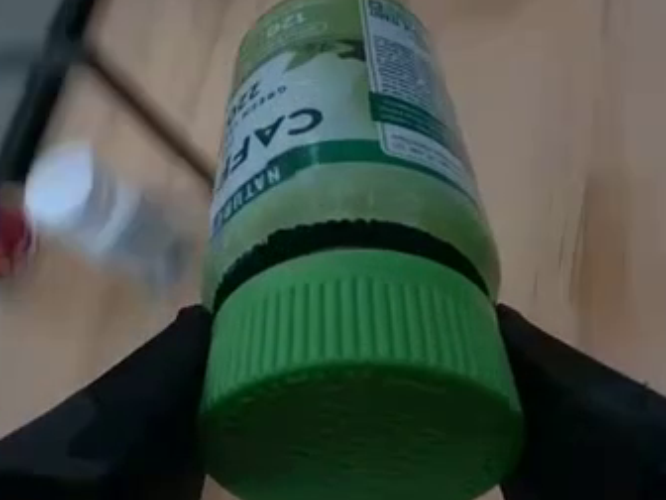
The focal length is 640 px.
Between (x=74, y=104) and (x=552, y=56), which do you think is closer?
(x=552, y=56)

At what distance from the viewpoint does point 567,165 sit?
13.92 inches

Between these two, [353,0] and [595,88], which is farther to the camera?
[595,88]

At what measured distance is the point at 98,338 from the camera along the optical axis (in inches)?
13.69

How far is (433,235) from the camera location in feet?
0.301

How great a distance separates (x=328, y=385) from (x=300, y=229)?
2.6cm

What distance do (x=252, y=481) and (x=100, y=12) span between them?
526mm

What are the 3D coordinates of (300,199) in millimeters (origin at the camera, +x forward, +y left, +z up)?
(94, 5, 7)

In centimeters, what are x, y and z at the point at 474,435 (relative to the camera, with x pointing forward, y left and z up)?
(8.1, -1.7, -2.3)

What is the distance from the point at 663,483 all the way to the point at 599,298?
0.279 m

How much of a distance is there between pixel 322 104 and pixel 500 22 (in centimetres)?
33.0

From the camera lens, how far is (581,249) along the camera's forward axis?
33.5cm

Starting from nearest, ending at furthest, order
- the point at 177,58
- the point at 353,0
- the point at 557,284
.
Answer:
the point at 353,0
the point at 557,284
the point at 177,58

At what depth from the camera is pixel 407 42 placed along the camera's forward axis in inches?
5.21

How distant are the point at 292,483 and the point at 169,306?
0.267 meters

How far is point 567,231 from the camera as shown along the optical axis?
0.341 metres

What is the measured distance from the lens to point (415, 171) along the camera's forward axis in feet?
0.324

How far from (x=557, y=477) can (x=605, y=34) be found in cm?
35.5

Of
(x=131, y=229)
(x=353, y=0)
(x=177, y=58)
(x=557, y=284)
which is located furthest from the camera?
(x=177, y=58)

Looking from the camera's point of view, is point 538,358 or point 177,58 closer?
point 538,358

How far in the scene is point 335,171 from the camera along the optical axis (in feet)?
0.317

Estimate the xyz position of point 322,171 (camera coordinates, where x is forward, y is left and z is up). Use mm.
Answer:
(97, 2, 12)

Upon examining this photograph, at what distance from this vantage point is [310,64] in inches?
4.73
